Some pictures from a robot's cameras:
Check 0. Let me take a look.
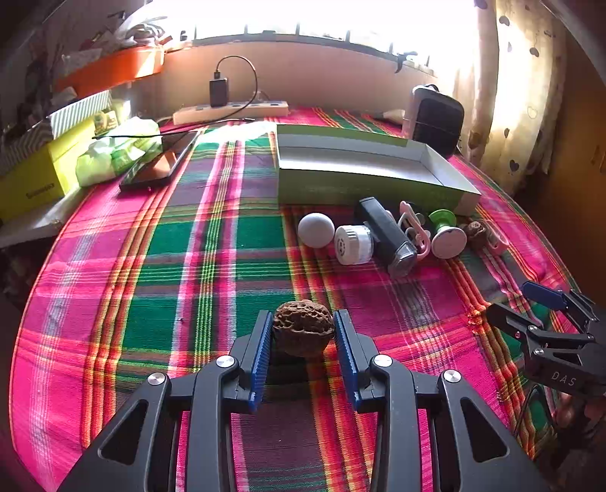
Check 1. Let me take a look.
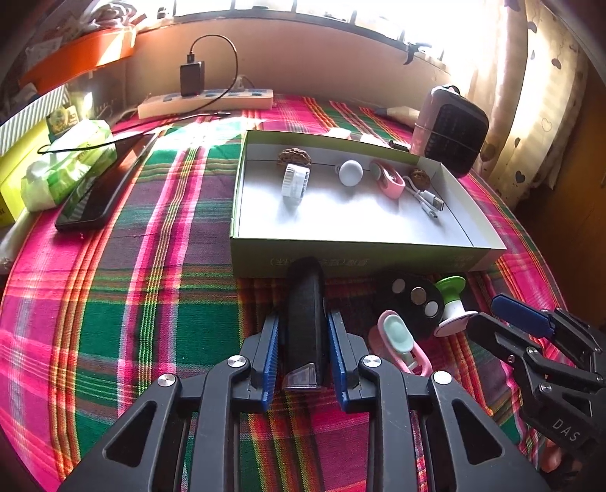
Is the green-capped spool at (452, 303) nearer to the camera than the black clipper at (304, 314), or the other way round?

the black clipper

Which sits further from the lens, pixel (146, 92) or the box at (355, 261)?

pixel (146, 92)

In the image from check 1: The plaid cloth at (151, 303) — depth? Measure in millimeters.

about 119 mm

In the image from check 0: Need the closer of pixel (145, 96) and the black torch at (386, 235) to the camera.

the black torch at (386, 235)

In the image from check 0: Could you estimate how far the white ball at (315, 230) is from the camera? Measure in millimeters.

about 162 mm

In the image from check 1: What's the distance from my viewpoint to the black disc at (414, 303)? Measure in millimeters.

about 127 mm

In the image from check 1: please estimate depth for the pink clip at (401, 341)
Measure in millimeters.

about 109 mm

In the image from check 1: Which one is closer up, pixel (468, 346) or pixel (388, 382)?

pixel (388, 382)

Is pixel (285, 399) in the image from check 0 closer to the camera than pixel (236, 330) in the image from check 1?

yes

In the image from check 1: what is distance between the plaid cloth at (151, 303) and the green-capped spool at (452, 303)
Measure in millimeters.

about 192 mm

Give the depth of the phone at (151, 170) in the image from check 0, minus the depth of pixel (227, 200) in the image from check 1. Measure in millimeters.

56 mm

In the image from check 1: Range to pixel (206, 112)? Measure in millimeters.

about 312 mm

